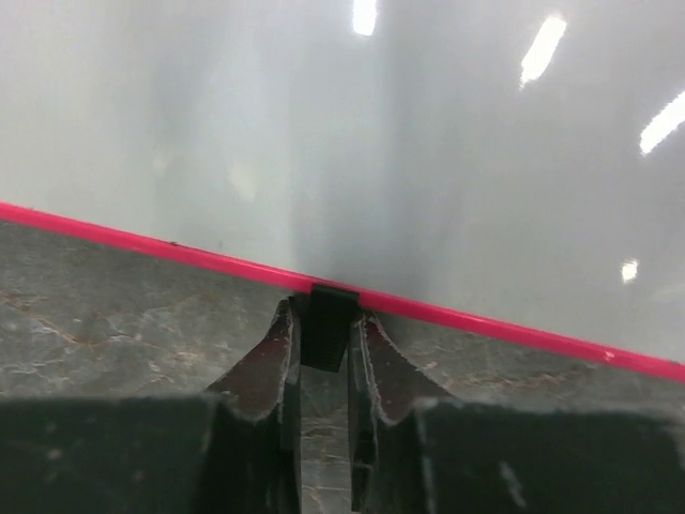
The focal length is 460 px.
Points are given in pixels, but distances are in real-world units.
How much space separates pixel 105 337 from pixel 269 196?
0.08 meters

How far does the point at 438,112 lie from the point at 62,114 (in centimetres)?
11.1

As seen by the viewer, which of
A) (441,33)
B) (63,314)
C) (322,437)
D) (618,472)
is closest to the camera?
(618,472)

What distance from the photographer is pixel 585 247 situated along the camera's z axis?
140 mm

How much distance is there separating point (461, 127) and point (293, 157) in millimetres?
50

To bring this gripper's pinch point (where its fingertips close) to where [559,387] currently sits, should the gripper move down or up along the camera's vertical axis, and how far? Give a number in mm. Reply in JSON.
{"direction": "down", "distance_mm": 26}

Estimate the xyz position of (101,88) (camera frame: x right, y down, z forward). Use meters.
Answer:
(-0.071, -0.050, 0.134)

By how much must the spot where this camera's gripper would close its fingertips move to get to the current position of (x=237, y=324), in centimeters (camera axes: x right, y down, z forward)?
(-3.1, 0.6, 0.6)

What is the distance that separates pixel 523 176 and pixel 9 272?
0.564 ft

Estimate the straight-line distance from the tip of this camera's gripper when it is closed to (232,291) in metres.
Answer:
0.03

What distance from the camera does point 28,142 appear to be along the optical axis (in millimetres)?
137

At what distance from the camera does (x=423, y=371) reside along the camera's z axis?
154mm

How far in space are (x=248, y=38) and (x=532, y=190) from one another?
93 mm

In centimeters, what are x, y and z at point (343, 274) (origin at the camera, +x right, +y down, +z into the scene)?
(0.0, 0.5, 14.3)

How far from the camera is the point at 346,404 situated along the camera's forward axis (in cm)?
6.9

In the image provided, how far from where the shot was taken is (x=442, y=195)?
138 millimetres

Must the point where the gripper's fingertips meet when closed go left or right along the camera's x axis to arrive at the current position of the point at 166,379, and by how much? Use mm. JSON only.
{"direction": "left", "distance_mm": 55}

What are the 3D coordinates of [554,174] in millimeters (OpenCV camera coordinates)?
(62, -24, 136)

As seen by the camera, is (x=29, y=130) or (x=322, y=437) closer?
(x=322, y=437)

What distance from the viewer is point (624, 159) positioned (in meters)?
0.14

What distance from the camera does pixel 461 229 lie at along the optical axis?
140mm

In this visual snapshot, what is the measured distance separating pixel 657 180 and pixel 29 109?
0.19 metres

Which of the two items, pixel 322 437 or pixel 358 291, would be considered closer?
pixel 322 437

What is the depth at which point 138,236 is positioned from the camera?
14.1 centimetres

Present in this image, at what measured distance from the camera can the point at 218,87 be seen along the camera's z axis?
0.13 metres

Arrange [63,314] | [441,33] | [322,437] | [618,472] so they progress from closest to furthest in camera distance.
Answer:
[618,472] → [322,437] → [441,33] → [63,314]

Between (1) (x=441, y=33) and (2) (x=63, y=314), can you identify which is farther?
(2) (x=63, y=314)
